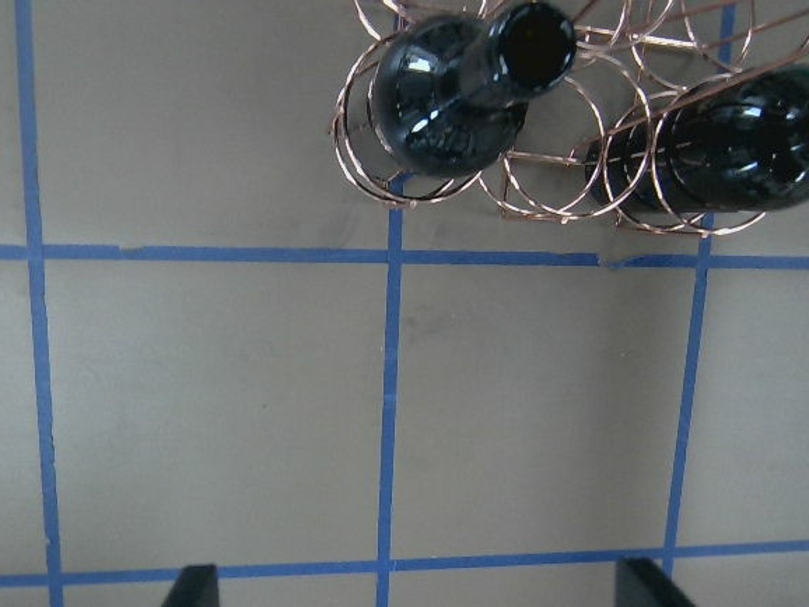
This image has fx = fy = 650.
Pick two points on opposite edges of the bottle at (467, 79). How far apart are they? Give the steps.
Physical size ≈ 6.5 cm
Edge pixels: (405, 32), (522, 120)
Size in the image = √((522 − 405)² + (120 − 32)²) = 146 px
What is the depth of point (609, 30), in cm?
44.6
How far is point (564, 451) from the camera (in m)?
0.501
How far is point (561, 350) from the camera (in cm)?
48.6
